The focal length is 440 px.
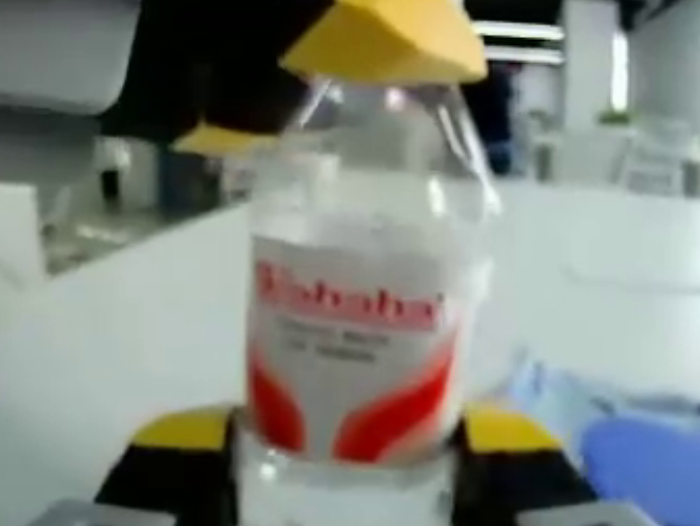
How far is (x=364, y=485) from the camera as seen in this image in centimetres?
8.5

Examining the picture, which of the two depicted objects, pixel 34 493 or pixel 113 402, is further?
pixel 113 402

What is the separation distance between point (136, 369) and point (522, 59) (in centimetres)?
590.7

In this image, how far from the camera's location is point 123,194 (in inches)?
148.36

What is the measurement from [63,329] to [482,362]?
0.279 meters

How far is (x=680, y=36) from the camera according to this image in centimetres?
339.0

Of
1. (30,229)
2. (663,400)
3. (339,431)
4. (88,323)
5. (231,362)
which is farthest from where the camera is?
(30,229)

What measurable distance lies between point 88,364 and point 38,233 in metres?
1.709

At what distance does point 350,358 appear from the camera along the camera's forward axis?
0.078m

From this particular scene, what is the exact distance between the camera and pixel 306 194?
7.9 centimetres

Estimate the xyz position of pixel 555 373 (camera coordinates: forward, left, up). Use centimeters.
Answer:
(20.5, -10.5, -5.9)

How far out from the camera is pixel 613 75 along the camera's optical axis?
167.39 inches

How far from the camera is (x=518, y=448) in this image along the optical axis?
0.084m

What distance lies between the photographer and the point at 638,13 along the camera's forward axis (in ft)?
13.394

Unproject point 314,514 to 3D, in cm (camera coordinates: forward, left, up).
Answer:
(8.6, 0.7, -5.6)

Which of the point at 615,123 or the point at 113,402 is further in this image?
the point at 615,123

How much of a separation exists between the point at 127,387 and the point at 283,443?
167mm

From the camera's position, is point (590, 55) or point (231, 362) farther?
point (590, 55)

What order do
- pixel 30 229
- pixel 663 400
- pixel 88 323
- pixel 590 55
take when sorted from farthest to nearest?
pixel 590 55, pixel 30 229, pixel 88 323, pixel 663 400

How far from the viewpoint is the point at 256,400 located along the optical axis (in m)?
0.088

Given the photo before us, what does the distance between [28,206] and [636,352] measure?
1.914 m

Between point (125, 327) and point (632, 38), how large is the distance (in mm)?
6445

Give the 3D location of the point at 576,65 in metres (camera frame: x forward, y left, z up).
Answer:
(4.411, -2.759, 2.293)
